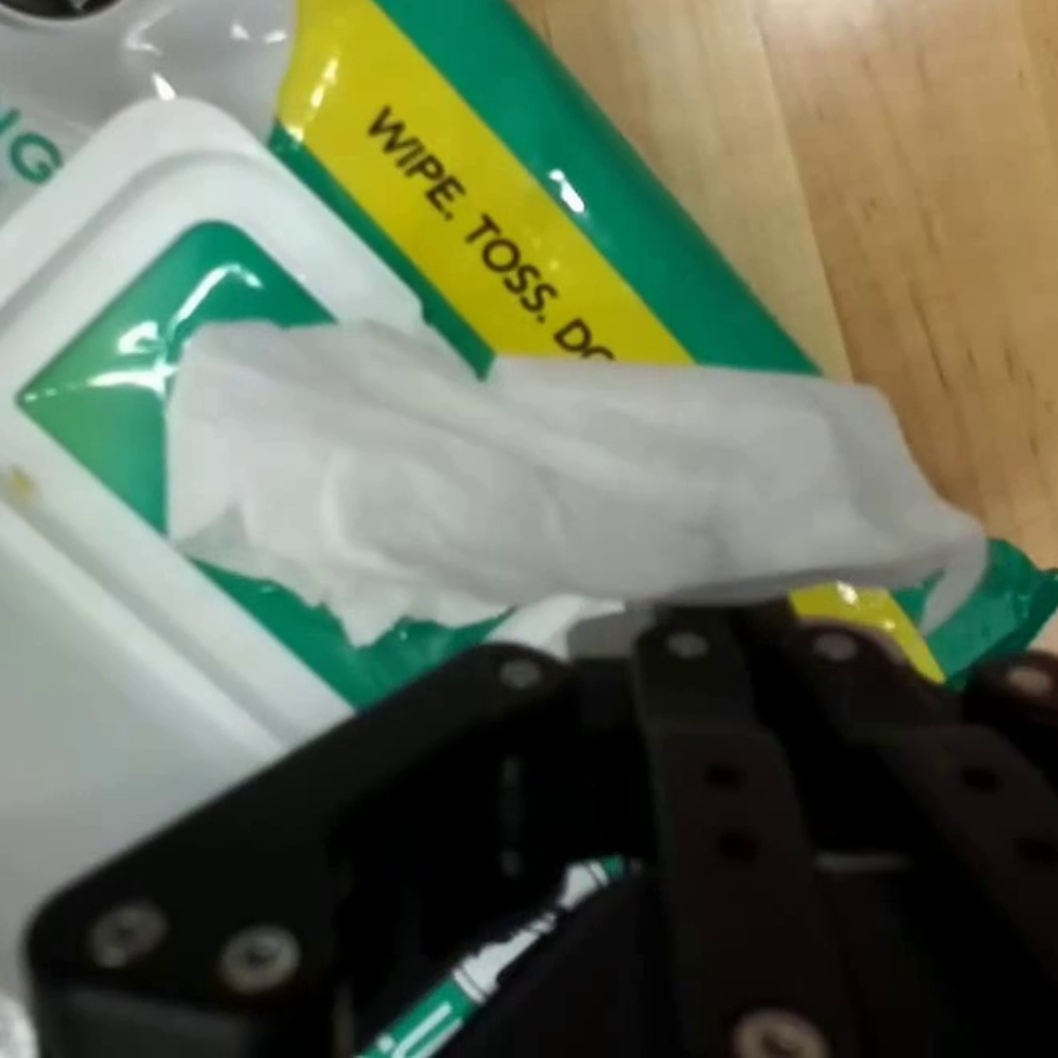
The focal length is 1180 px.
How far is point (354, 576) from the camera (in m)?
0.150
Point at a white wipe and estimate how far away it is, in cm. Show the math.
Location: (434, 495)
Opposite edges: (170, 483), (926, 483)
Size in the image = 926 - 170 = 756 px
True size ≈ 10.0 cm
Distance from the camera = focal length × true size / size in the image = 1180 × 10.0 / 756 = 15.6 cm
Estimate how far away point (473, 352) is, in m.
0.178
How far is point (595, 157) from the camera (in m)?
0.181
